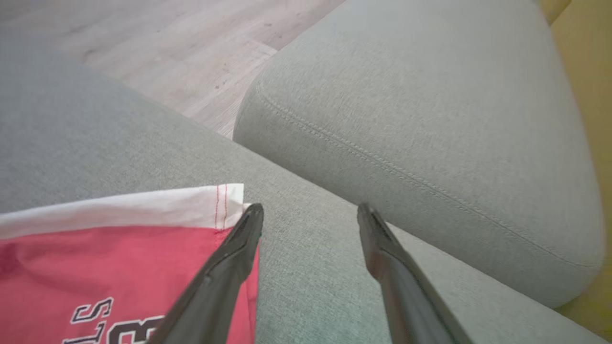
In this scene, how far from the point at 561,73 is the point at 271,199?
0.690 metres

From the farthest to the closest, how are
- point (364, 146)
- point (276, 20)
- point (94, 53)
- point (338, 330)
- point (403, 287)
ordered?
point (276, 20) → point (94, 53) → point (364, 146) → point (338, 330) → point (403, 287)

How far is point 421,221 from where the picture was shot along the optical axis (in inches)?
11.72

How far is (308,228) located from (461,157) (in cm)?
22.9

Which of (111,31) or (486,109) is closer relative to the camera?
(486,109)

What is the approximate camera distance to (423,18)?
476 millimetres

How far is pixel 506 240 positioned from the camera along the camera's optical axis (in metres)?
0.274

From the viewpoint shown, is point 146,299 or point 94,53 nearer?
point 146,299

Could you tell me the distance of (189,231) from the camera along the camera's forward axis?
0.494ft

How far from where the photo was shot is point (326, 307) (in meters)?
0.155

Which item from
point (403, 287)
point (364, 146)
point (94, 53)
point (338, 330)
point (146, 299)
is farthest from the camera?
point (94, 53)

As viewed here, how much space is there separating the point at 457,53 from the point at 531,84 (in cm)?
14.4

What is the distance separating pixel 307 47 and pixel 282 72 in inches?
3.09

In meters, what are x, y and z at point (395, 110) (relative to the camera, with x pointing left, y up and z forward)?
(-0.119, 0.108, 0.315)

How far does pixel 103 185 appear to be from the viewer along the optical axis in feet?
0.581

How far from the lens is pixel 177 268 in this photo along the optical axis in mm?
135

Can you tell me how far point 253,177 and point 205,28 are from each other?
3.745 feet

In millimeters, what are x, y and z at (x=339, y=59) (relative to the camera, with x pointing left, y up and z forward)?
(-52, 203, 362)

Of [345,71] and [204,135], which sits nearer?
[204,135]

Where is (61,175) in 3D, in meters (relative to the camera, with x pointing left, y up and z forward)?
(0.191, 0.012, 0.176)

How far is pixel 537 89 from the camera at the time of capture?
0.396 meters

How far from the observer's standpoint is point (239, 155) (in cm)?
23.0

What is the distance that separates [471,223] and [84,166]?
39.4 cm
